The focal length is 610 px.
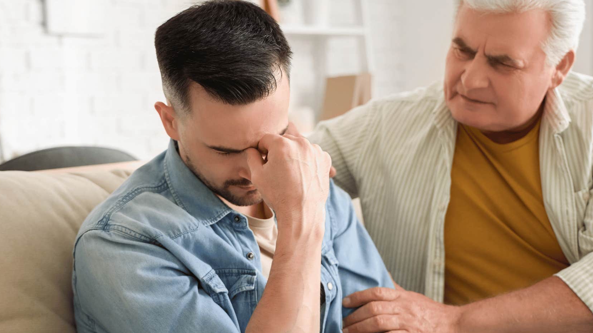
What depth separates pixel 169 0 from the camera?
8.99ft

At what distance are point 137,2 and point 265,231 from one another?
1.77 meters

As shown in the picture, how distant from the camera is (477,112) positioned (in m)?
1.49

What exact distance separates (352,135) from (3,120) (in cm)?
144

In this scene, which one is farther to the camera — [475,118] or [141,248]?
[475,118]

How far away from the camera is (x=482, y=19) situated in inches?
55.8

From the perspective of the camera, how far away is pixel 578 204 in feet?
4.70

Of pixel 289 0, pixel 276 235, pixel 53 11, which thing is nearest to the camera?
pixel 276 235

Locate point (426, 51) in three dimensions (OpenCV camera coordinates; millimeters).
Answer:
(792, -704, 3660)

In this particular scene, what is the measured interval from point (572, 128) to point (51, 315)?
4.06 ft

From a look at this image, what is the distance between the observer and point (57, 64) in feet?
8.03

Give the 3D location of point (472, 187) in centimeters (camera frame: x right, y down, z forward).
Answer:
(46, 5, 157)

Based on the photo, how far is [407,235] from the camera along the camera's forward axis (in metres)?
1.60

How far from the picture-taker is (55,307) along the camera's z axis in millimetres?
1095

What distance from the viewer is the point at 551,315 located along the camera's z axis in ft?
4.30

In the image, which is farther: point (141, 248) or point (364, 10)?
point (364, 10)

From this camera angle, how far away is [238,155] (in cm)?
105

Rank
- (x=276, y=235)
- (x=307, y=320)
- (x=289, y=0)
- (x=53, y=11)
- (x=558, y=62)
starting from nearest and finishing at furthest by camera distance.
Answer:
(x=307, y=320)
(x=276, y=235)
(x=558, y=62)
(x=53, y=11)
(x=289, y=0)

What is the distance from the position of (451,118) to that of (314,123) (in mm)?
1635

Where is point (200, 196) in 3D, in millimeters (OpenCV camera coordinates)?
(-172, 55, 1095)

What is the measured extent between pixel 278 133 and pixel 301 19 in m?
2.23

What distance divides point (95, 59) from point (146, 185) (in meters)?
1.63
